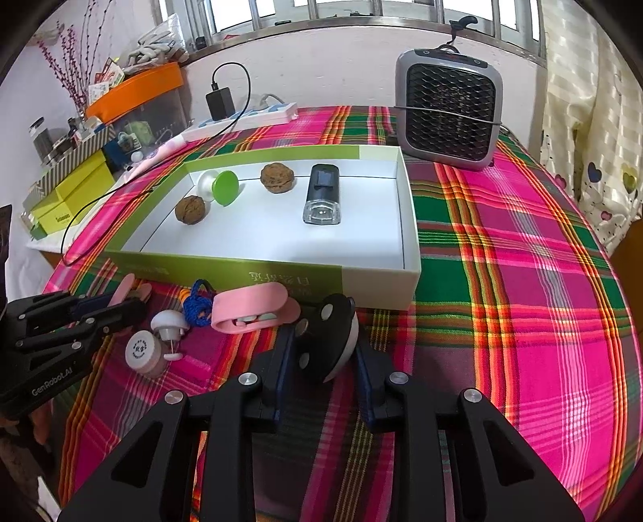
pixel column 144, row 382/pixel column 340, row 127 closer to camera = pixel column 144, row 382
pixel column 234, row 83/pixel column 402, row 353 closer to camera = pixel column 402, row 353
pixel column 412, row 336/pixel column 223, row 408 closer to camera = pixel column 223, row 408
3D dist pixel column 234, row 83 to pixel column 467, row 198 (inches) = 24
